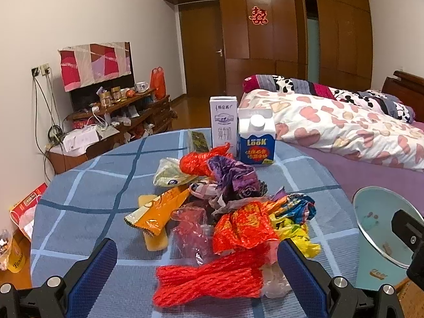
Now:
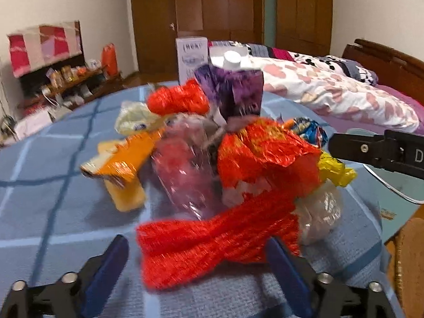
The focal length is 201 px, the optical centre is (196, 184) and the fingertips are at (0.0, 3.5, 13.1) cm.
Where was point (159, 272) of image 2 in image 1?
[165, 295]
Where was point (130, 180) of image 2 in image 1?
[157, 233]
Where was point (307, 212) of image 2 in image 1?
[271, 273]
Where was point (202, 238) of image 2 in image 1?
[192, 278]
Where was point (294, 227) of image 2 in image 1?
[255, 282]
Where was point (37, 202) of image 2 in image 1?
[86, 228]
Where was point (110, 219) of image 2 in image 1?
[142, 254]
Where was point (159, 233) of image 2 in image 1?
[168, 271]
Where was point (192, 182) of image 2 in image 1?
[198, 241]
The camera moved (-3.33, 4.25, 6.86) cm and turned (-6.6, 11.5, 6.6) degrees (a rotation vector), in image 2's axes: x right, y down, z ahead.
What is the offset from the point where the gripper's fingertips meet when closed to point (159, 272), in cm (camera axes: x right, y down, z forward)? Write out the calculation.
In image 1: (165, 295)
Lens distortion: large, but it mostly cancels out here
Without the rotation = (165, 295) rotated by (6.6, -11.5, -6.6) degrees = (137, 276)
Disparity in x = 137 − 159 = -22 px
Pixels from centre = 137 − 196 = -59 px
Depth = (focal length × move right − pixels from centre × move ahead) ÷ disparity = (201 × (-3.33) − (-59) × 6.86) ÷ (-22) = (-669.33 − (-404.74)) ÷ (-22) = -264.59 ÷ (-22) = 12.0 cm
Right of the camera ≈ -2.5 cm
Down from the camera ≈ 5.7 cm
Offset = (right, down, depth) − fingertips = (-2.5, 5.7, 12.0) − (0.0, 3.5, 13.1) = (-2.5, 2.2, -1.1) cm
Between the fingers? no
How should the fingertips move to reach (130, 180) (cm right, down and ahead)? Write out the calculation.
In image 1: (157, 233)
Lens distortion: too large to triangulate
Estimated depth ≈ 15.0 cm
Right of the camera ≈ -5.1 cm
Down from the camera ≈ -0.3 cm
Offset = (right, down, depth) − fingertips = (-5.1, -0.3, 15.0) − (0.0, 3.5, 13.1) = (-5.1, -3.8, 1.9) cm
Between the fingers? no
